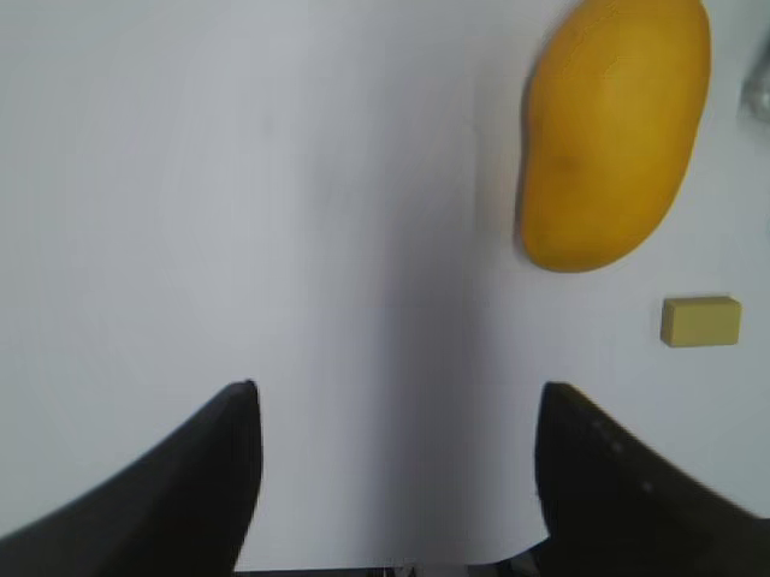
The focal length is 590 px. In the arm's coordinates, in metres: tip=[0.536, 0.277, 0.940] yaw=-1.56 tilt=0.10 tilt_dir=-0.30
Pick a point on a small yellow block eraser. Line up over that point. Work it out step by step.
Small yellow block eraser: at (704, 321)
Going straight down, the gripper lands at: (382, 253)
Offset right in the image ≈ 0.149 m
Offset up in the image ≈ -0.031 m
Image right, in the arm's axes = (cos(yaw), sin(yaw)) = (cos(-1.56), sin(-1.56)) = (0.011, -1.000)
Image up, in the arm's axes = (-sin(yaw), cos(yaw)) = (1.000, 0.011)
Move = offset right × image right + offset up × image up = 0.149 × (0.011, -1.000) + (-0.031) × (1.000, 0.011) = (-0.029, -0.149) m
Target = tip + move = (0.536, 0.277) + (-0.029, -0.149) = (0.507, 0.128) m
Distance to move = √((-0.029)² + (-0.149)²) = 0.152 m
Lined up before moving (within 0.02 m)? 0.152 ≥ 0.02, so no
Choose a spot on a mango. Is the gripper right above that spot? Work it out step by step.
Mango: at (619, 84)
Going straight down, the gripper lands at: (382, 253)
Offset right in the image ≈ 0.080 m
Offset up in the image ≈ 0.073 m
Image right, in the arm's axes = (cos(yaw), sin(yaw)) = (cos(-1.56), sin(-1.56)) = (0.011, -1.000)
Image up, in the arm's axes = (-sin(yaw), cos(yaw)) = (1.000, 0.011)
Move = offset right × image right + offset up × image up = 0.080 × (0.011, -1.000) + 0.073 × (1.000, 0.011) = (0.074, -0.079) m
Target = tip + move = (0.536, 0.277) + (0.074, -0.079) = (0.610, 0.198) m
Distance to move = √(0.074² + (-0.079)²) = 0.108 m
Lined up (within 0.02 m)? 0.108 ≥ 0.02, so no
